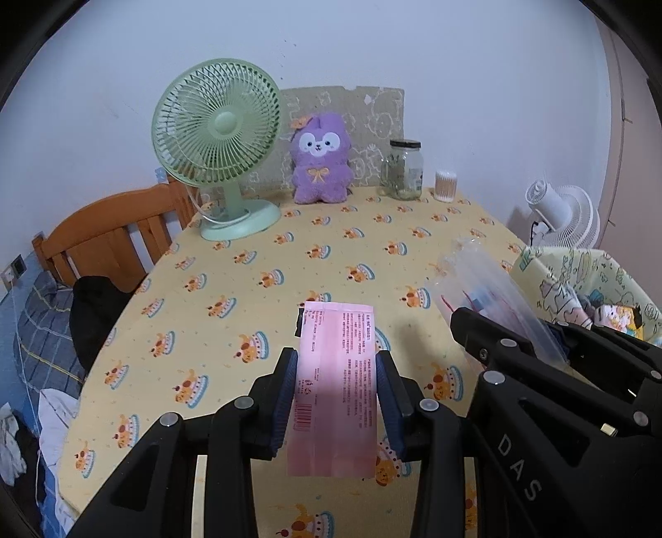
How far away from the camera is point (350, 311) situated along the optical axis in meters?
0.141

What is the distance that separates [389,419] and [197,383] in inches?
7.94

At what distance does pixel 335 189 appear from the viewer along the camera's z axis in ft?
1.741

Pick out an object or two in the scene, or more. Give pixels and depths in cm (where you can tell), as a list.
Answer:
- purple plush toy (320,159): 49.9 cm
- cotton-swab tub (446,186): 53.4 cm
- table (248,297): 30.7 cm
- wooden chair (112,240)
- flat pink packet (336,385): 11.2 cm
- glass jar (404,169)

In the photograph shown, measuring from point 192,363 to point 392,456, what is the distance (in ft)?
0.686

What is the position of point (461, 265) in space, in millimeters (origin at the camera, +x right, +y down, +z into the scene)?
(72, -14, 130)

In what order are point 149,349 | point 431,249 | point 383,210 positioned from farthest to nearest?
1. point 383,210
2. point 431,249
3. point 149,349

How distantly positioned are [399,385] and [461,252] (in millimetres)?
84

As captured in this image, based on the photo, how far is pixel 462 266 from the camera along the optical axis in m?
0.129

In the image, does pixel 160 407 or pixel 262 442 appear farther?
pixel 160 407

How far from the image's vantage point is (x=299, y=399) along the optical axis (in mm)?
108

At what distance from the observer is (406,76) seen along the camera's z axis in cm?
45.8

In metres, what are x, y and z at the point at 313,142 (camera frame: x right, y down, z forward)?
(-0.045, -0.324, 0.496)

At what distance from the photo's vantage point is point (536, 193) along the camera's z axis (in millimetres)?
534

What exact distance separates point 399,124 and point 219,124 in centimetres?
46.9

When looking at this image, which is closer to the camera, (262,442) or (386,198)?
(262,442)

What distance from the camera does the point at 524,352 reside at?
0.076m

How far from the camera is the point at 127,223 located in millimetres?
577
